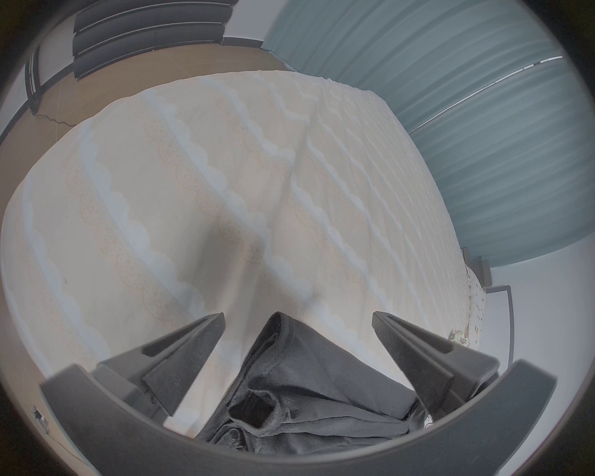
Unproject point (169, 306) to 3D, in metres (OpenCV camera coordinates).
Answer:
(-0.081, 0.044, 0.082)

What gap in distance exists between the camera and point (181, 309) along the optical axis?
0.279 ft

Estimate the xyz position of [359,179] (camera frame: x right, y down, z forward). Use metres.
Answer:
(0.099, -0.092, 0.236)

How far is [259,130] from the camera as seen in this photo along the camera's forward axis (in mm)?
151

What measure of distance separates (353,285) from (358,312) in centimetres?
3.3

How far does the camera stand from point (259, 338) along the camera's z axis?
4.27 inches

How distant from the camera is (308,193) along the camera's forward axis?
0.550 feet

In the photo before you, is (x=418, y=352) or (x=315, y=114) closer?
(x=418, y=352)

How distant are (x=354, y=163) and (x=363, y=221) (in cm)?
10.3

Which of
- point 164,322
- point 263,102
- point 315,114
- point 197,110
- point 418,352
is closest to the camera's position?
point 418,352

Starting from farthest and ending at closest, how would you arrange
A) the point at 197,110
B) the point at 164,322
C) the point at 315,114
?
1. the point at 315,114
2. the point at 197,110
3. the point at 164,322

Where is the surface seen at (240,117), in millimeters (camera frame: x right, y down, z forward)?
(-59, -128, 142)

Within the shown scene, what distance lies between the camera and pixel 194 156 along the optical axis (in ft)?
0.361

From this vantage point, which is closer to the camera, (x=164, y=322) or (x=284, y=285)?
(x=164, y=322)

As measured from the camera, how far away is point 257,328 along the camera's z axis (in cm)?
10.8

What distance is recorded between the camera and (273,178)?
14.7 centimetres

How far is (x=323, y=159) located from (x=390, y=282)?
20.1 cm

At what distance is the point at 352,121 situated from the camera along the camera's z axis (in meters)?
0.301

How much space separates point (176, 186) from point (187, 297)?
3.16 inches

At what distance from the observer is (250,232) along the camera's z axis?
12.3cm

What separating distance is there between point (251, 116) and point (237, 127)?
0.029m

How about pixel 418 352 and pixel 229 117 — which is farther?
pixel 229 117
